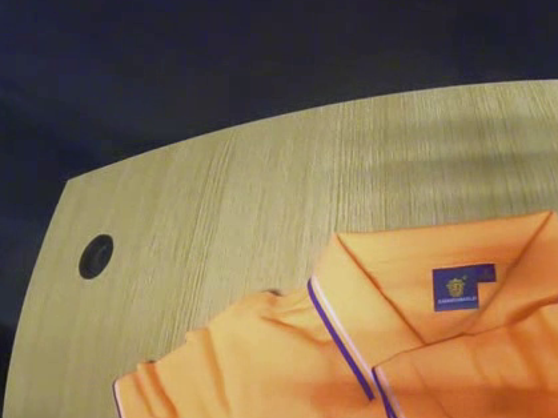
<question>Not the pixel distance, the real one: how far is the sleeve at (534, 385) from point (169, 153)? Roughly is fine. Spell it out.</question>
<answer>forty-three centimetres</answer>
<question>Find the depth of point (169, 153). Roughly is fine. Spell it out.</question>
<answer>forty-seven centimetres</answer>
<question>Which one's nearer, the sleeve at (534, 385) or point (525, 262)?</question>
<answer>the sleeve at (534, 385)</answer>
<question>For my depth test, please say which of point (99, 157) and point (203, 397) is the farther object.</question>
<answer>point (99, 157)</answer>
<question>Which has the larger distance to the camera, point (61, 77) or point (349, 290)?</question>
<answer>point (61, 77)</answer>
<question>Quick one: depth of point (268, 332)? Roughly is fine. Spell it out.</question>
<answer>twenty-eight centimetres</answer>
<question>Please determine how far apart point (99, 157) and point (203, 397) are. Roughly is fine. Spell it out.</question>
<answer>thirty-seven centimetres</answer>
<question>Checking: how far is point (268, 332) from point (525, 262)? Roughly is fine. Spell it out.</question>
<answer>eighteen centimetres</answer>
